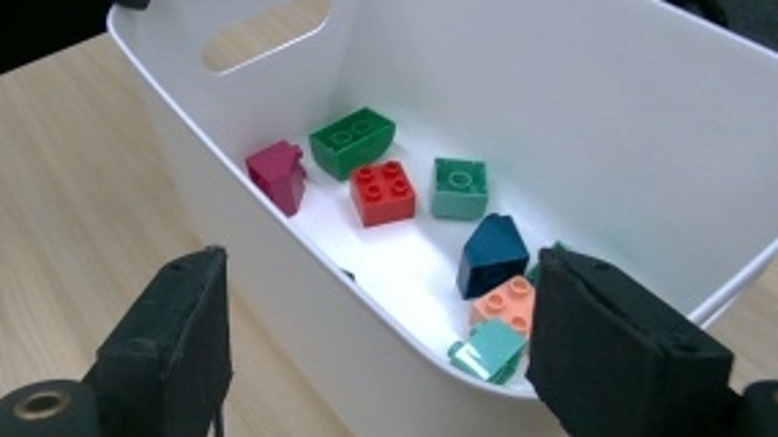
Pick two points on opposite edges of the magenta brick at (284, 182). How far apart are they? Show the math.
Physical size: about 3.9 cm
Edges: (268, 149), (297, 208)
Apparent size = sqrt((297 - 268)^2 + (208 - 149)^2) = 66 px
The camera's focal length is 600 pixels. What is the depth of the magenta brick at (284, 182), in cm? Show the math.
Depth = focal length * physical size / apparent size = 600 * 3.9 / 66 = 35.5 cm
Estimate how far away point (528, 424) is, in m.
0.151
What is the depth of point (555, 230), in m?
0.335
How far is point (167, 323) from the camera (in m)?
0.073
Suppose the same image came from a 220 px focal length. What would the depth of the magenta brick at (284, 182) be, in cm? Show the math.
Depth = focal length * physical size / apparent size = 220 * 3.9 / 66 = 13.0 cm
